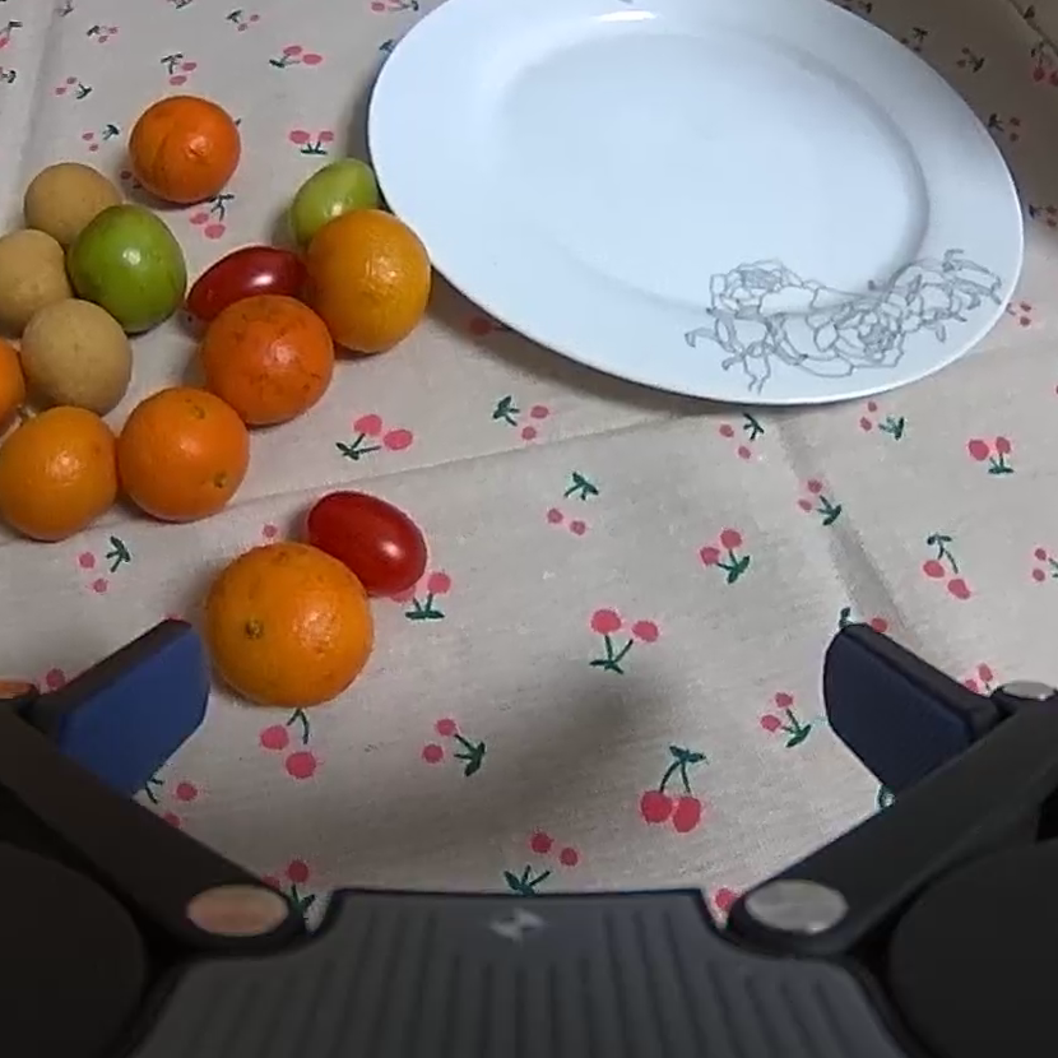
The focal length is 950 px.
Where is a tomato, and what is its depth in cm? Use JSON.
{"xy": [361, 532], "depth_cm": 19.5}
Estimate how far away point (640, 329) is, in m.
0.236
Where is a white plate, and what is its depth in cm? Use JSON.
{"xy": [687, 175], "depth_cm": 28.3}
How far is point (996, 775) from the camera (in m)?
0.070
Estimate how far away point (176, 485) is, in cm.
19.7
